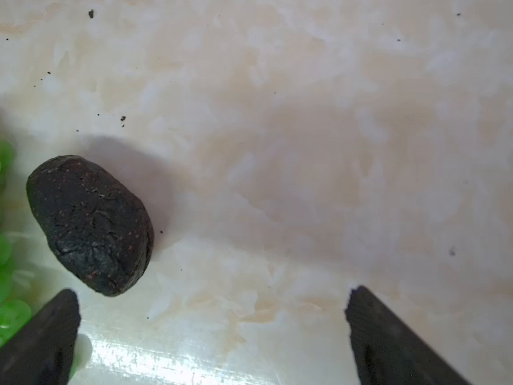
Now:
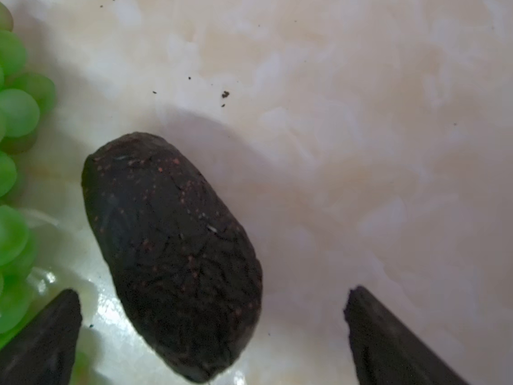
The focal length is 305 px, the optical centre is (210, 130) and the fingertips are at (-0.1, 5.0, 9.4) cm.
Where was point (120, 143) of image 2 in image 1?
[45, 163]
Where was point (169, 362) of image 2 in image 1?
[89, 284]
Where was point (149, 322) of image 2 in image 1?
[69, 259]
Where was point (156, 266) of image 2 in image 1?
[67, 224]
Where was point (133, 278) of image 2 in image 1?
[54, 234]
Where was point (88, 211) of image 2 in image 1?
[31, 208]
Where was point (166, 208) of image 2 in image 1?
[72, 190]
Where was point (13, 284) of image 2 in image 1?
out of view
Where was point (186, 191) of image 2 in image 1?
[85, 179]
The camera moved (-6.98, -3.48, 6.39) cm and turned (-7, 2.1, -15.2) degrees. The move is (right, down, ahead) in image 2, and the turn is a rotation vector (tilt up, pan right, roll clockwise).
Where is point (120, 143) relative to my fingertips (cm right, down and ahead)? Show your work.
Same point in image 1: (45, 163)
Lens distortion: small
With the camera's turn undone = (45, 163) rotated by (7, -2.1, 15.2) degrees = (32, 79)
Shift in x = 32 - 120 = -88 px
Pixels from centre = 32 - 210 = -178 px
Depth = (focal length * move right - pixels from centre * move ahead) / shift = (305 * (-6.98) - (-178) * 6.39) / (-88) = (-2128.9 - (-1137.42)) / (-88) = -991.48 / (-88) = 11.3 cm
Right of the camera = (x - centre x) * depth / focal length = (120 - 210) * 11.3 / 305 = -3.3 cm
Down from the camera = (y - centre y) * depth / focal length = (143 - 130) * 11.3 / 305 = 0.5 cm
From the fingertips = (right, down, depth) - fingertips = (-3.3, 0.5, 11.3) - (-0.1, 5.0, 9.4) = (-3.2, -4.5, 1.9) cm
Between the fingers? no
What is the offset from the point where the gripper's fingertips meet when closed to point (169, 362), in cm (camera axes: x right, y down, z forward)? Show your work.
Same point in image 1: (89, 284)
Lens distortion: small
With the camera's turn undone = (89, 284) rotated by (7, -2.1, 15.2) degrees = (51, 206)
Shift in y = 206 - 362 = -156 px
Pixels from centre = 206 - 130 = 76 px
Depth = (focal length * move down - pixels from centre * move ahead) / shift = (305 * (-3.48) - 76 * 6.39) / (-156) = (-1061.4 - 485.64) / (-156) = -1547.04 / (-156) = 9.9 cm
Right of the camera: about -1.3 cm
Down from the camera: about 7.1 cm
From the fingertips = (right, down, depth) - fingertips = (-1.3, 7.1, 9.9) - (-0.1, 5.0, 9.4) = (-1.2, 2.1, 0.5) cm
Between the fingers? no
